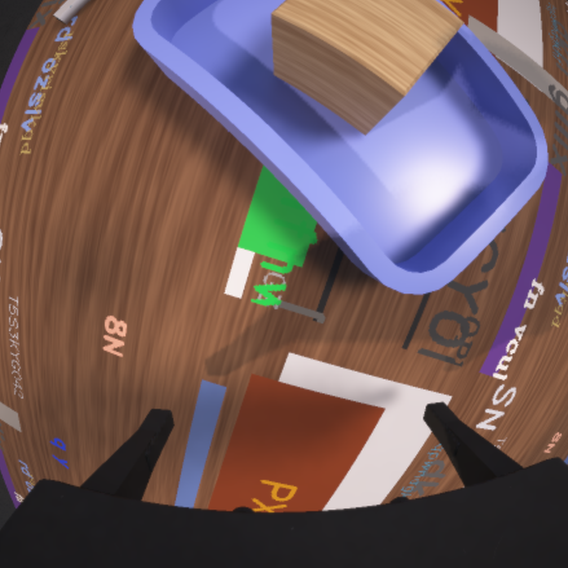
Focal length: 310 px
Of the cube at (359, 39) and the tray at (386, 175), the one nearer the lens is the cube.
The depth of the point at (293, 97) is 10.4 centimeters.
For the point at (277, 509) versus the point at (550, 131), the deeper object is the point at (277, 509).
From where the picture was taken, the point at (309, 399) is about 13.1 centimeters away.
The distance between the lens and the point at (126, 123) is 10.6 centimeters.
